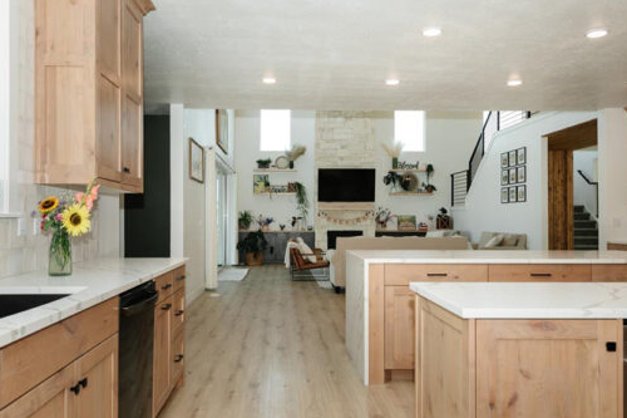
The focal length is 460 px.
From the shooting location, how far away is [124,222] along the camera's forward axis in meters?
5.96

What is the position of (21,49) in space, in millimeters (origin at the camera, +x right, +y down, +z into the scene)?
(-1379, -753, 2128)

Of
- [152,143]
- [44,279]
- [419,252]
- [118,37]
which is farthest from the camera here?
[152,143]

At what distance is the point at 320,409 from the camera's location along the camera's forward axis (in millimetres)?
2864

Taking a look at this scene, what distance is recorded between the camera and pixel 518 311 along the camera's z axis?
4.89 ft

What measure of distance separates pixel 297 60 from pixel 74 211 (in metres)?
2.46

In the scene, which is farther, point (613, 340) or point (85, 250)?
point (85, 250)

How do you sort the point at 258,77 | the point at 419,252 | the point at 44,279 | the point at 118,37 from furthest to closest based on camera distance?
the point at 258,77
the point at 419,252
the point at 118,37
the point at 44,279

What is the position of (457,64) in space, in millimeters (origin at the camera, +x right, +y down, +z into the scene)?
(1276, -1285, 4140)

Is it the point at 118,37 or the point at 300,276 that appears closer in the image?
the point at 118,37

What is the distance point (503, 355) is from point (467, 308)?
0.19m

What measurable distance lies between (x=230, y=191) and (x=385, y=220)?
3.87 metres

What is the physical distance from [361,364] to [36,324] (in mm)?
2606

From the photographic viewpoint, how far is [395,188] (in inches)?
452

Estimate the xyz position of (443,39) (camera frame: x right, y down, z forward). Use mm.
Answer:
(994, -1300, 3564)

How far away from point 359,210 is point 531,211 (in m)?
4.04

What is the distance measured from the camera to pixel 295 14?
10.1 ft

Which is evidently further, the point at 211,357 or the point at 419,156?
the point at 419,156

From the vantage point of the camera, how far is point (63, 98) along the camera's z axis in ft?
7.24

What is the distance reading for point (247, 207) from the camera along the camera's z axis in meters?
11.2

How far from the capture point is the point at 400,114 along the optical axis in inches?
461

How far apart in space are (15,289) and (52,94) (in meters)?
0.99

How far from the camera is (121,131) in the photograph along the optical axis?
8.36 ft
